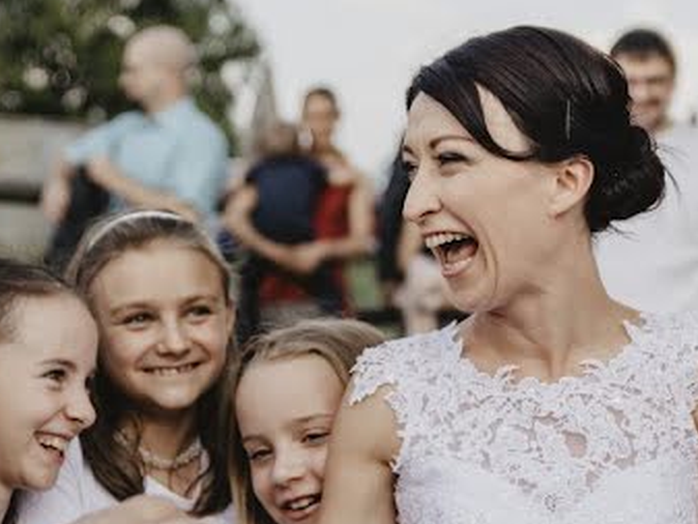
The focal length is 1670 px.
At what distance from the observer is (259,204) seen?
379 inches

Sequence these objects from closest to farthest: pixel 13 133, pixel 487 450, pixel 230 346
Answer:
1. pixel 487 450
2. pixel 230 346
3. pixel 13 133

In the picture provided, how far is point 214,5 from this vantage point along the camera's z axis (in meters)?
61.3

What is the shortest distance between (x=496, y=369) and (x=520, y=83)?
513 mm

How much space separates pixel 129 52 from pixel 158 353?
4.90 m

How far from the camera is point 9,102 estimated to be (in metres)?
58.0

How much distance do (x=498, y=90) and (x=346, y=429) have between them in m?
0.66

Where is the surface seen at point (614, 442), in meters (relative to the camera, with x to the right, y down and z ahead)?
(0.46, 0.31, 2.84)

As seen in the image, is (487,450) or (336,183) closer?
(487,450)

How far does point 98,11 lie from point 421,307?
5140 cm

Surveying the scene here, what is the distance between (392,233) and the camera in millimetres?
10651

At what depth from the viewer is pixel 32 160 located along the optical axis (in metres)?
37.3

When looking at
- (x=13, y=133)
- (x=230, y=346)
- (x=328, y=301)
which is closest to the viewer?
(x=230, y=346)

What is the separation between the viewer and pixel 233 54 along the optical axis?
60.5 meters

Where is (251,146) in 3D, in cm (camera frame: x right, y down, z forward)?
(-84, -101, 1468)

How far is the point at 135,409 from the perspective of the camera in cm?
352

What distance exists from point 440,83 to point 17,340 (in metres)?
0.94

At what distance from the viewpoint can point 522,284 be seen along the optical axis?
9.64 feet

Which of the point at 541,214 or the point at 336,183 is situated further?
the point at 336,183

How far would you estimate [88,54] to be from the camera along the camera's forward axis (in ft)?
194

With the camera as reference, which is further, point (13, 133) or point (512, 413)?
point (13, 133)

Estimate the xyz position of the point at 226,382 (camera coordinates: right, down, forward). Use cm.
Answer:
(-25, 25, 346)

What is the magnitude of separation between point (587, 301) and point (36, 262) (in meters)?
1.17
